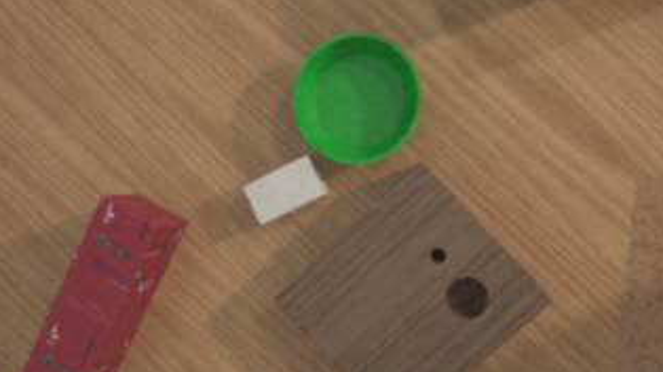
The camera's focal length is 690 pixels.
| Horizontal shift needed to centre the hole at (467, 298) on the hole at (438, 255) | 2.1 cm |
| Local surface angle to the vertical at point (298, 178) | 90° |
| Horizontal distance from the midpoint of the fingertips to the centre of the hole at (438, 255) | 2.0 cm |
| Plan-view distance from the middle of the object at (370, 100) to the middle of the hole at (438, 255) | 7.2 cm |
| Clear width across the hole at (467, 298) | 1.7 cm |
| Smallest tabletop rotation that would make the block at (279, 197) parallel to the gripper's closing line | 25° |
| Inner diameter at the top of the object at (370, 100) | 4.9 cm |
